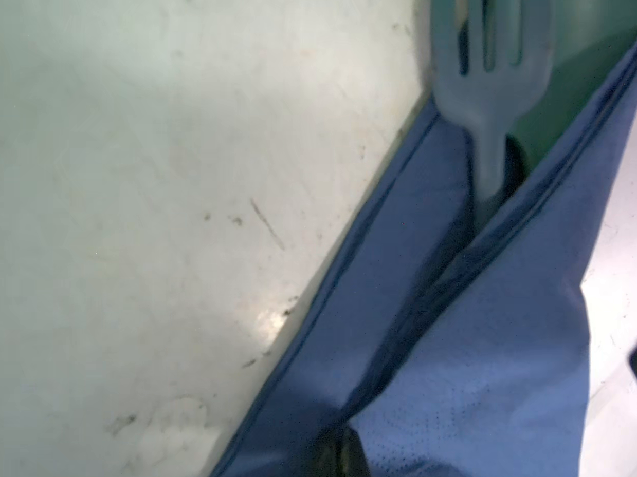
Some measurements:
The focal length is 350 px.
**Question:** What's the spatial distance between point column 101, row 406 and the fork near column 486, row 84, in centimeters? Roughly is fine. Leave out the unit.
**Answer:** 10

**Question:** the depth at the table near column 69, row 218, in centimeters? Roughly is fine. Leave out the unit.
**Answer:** 6

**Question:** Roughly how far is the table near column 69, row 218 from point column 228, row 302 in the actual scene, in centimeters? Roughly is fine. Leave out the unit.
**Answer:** 3

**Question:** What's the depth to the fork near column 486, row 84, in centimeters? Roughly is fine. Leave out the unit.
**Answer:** 8

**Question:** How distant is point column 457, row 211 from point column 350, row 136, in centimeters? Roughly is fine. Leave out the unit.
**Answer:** 4

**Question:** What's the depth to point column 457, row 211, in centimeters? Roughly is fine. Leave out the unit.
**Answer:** 9

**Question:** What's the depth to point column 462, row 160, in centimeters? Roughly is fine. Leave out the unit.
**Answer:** 9

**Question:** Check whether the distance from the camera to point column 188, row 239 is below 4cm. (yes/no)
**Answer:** No.

